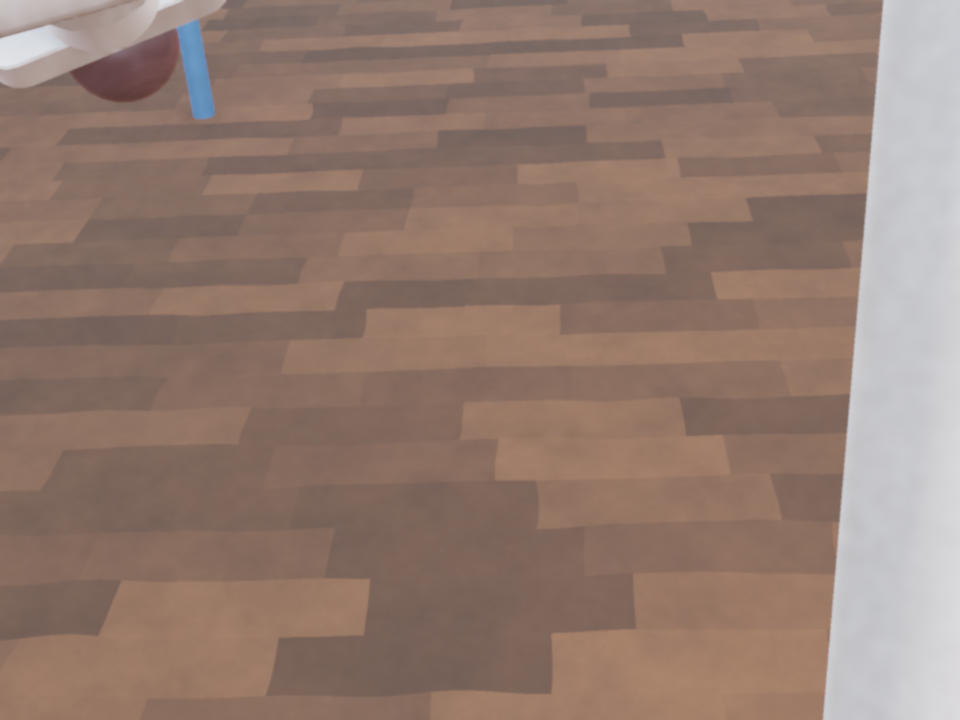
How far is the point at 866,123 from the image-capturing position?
4.999ft

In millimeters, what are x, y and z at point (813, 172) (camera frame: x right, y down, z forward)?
(367, -206, 1418)

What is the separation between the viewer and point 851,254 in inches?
49.46

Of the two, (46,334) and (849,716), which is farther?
(46,334)

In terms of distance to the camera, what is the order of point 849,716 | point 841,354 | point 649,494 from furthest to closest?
point 841,354, point 649,494, point 849,716

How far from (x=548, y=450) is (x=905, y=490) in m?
0.64

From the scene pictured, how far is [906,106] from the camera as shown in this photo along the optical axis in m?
0.33

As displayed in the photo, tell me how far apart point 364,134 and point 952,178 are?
1.31 meters

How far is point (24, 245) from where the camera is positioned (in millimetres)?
1379

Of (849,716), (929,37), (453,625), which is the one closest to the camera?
(929,37)

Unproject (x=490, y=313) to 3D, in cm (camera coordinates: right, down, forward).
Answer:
(1.0, -4.3, 120.1)

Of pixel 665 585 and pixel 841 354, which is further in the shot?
pixel 841 354

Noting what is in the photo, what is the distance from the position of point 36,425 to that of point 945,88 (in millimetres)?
921

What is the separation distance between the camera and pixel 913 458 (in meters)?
0.37

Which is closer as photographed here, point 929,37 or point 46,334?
point 929,37

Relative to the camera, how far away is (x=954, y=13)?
306 mm

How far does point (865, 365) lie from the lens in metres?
0.38

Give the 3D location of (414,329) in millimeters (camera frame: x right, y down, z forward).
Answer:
(-60, -28, 1184)

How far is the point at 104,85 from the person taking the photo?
72.5 centimetres

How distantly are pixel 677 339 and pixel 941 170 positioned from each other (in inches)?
32.31

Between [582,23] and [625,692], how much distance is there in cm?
130.1

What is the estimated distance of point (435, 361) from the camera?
1.14 m

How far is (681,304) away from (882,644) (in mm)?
798
